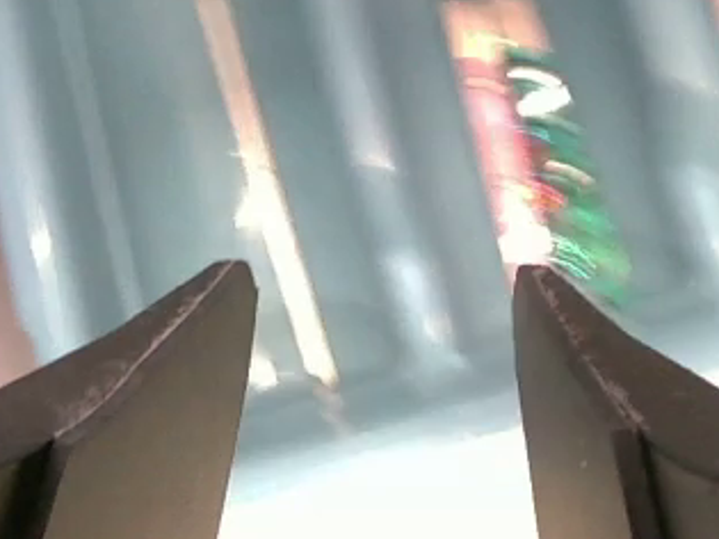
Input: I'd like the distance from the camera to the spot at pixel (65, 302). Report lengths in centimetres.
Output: The spot at pixel (65, 302) sits about 35.6 centimetres away.
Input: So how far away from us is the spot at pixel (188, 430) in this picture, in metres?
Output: 0.114 metres from the camera.
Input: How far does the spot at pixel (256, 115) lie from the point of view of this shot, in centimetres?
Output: The depth is 42.3 centimetres.
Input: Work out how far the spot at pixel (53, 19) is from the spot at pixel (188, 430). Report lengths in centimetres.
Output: 33.0 centimetres
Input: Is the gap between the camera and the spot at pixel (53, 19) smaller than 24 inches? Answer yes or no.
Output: yes
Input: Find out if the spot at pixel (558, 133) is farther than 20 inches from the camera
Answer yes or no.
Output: no
